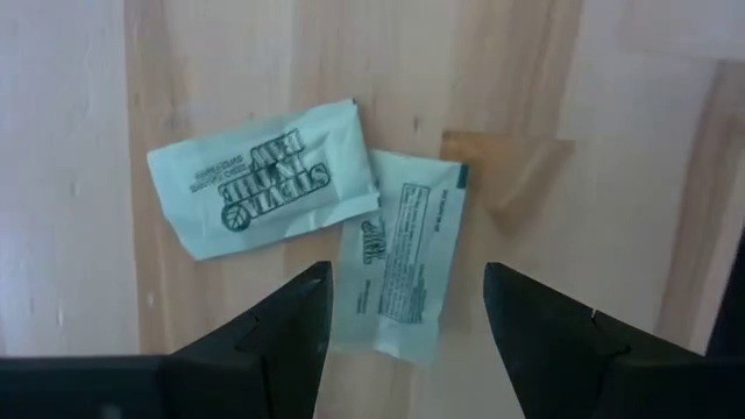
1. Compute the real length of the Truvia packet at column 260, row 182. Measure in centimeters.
Approximately 6.1cm.
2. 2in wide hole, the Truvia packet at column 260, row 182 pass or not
Yes.
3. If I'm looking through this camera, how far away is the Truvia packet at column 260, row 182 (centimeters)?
Approximately 10.8cm.
